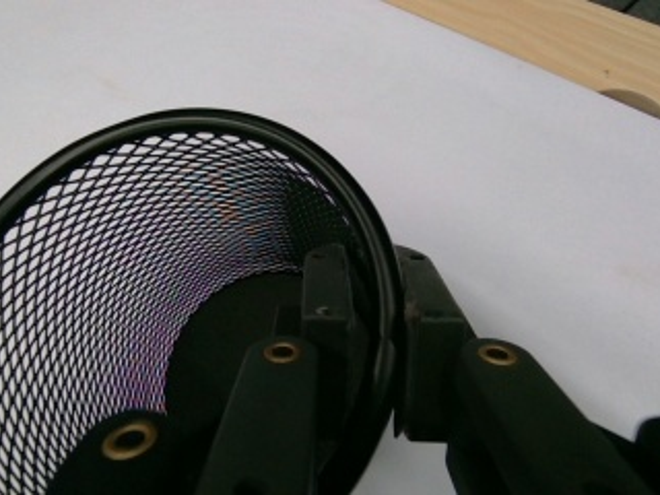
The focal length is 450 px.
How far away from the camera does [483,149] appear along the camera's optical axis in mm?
232

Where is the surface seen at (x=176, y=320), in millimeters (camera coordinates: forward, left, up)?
(186, 65, -31)

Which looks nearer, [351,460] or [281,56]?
[351,460]

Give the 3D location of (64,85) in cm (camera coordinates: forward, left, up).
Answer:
(27.5, 16.6, 10.2)

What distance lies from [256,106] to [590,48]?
21.0 centimetres

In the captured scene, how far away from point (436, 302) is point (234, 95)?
0.22m

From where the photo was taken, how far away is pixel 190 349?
185mm

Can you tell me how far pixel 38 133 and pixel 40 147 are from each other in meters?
0.01

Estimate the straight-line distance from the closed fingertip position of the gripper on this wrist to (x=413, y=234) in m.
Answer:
0.11

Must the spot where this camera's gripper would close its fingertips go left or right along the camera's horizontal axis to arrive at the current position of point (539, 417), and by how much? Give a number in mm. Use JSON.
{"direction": "right", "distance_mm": 21}

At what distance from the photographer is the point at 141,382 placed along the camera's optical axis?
0.561 ft

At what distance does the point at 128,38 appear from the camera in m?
0.29

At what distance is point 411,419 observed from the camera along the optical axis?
0.256ft

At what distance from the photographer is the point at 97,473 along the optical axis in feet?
0.17

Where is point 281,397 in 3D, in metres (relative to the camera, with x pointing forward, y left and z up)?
(0.061, 0.007, -0.021)

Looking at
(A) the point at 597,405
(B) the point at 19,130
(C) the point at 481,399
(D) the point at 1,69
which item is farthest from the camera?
(D) the point at 1,69

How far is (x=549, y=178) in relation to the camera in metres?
0.22

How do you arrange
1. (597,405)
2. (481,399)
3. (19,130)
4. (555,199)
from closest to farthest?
(481,399) → (597,405) → (555,199) → (19,130)

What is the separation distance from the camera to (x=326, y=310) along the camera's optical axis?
7.9cm

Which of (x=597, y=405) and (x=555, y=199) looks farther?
(x=555, y=199)

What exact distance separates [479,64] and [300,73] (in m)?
0.10

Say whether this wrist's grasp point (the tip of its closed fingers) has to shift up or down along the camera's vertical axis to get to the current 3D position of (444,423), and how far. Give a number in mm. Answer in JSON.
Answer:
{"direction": "down", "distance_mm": 22}

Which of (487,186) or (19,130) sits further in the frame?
(19,130)

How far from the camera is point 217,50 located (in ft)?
0.91

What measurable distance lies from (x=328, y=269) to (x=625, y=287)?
0.17m

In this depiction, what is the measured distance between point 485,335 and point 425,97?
13.3 centimetres

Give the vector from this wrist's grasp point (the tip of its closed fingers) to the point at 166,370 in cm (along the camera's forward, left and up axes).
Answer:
(6.9, 7.3, -4.2)
